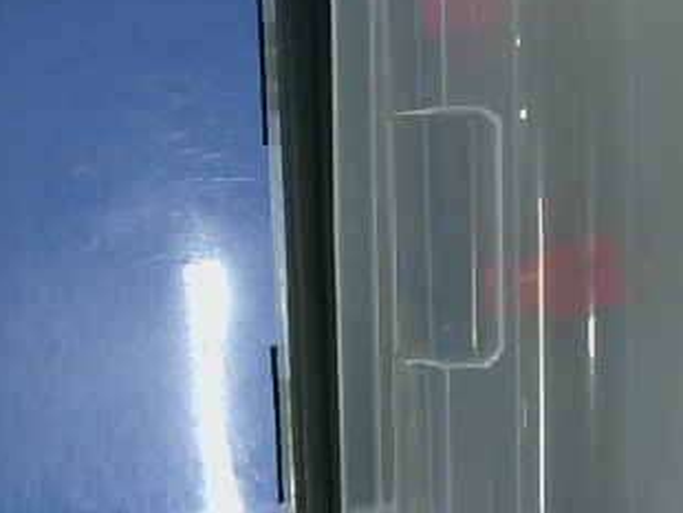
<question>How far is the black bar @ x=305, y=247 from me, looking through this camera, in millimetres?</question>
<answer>About 331mm.</answer>
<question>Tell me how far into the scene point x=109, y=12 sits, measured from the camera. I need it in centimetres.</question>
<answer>Its depth is about 50.5cm.</answer>
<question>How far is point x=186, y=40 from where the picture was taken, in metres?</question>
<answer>Approximately 0.503m.</answer>
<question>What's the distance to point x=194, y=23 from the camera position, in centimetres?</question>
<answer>Around 50.2cm.</answer>
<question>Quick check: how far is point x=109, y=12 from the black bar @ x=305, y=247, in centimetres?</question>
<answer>My estimate is 23.2cm.</answer>
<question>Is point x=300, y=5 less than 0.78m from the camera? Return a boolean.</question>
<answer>True</answer>
